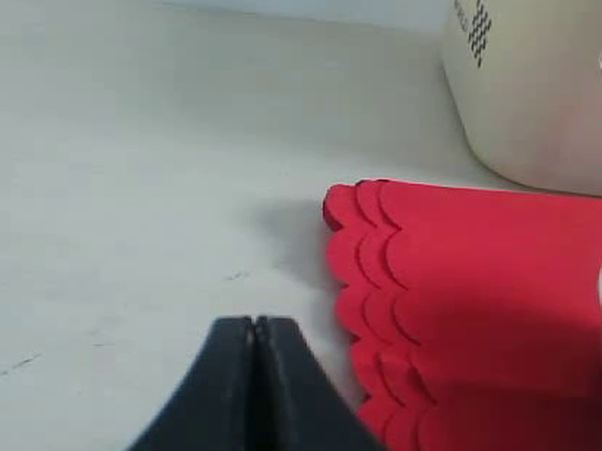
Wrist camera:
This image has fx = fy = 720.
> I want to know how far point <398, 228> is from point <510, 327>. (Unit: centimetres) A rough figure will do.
8cm
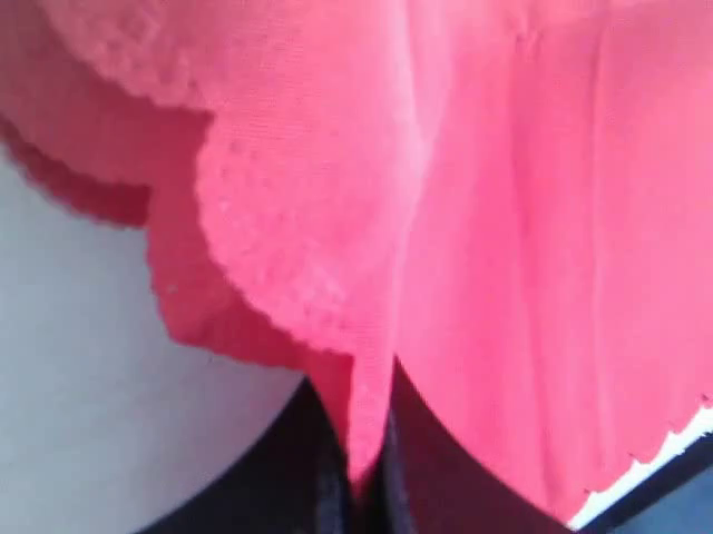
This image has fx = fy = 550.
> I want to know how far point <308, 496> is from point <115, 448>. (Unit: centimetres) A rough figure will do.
12cm
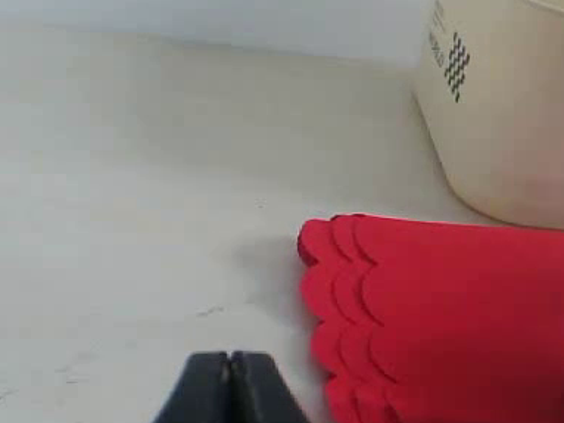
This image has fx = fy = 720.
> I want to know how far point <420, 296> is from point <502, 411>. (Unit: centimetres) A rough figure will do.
7cm
